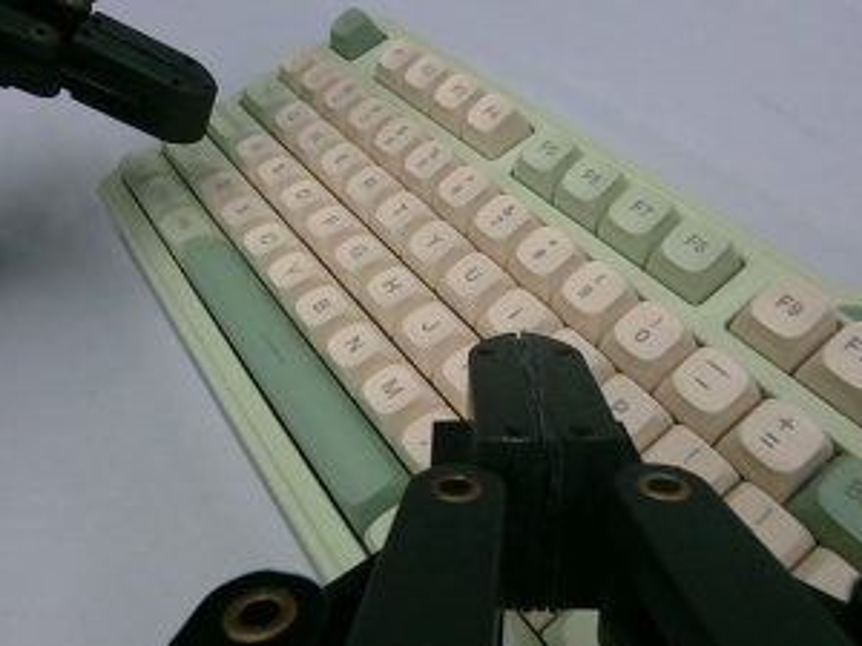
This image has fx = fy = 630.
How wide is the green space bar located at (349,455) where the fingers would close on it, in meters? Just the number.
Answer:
0.017
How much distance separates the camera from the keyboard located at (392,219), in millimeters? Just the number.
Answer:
196
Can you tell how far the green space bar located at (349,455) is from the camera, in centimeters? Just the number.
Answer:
15.4
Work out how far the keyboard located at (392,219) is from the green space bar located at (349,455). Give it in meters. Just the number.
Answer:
0.078
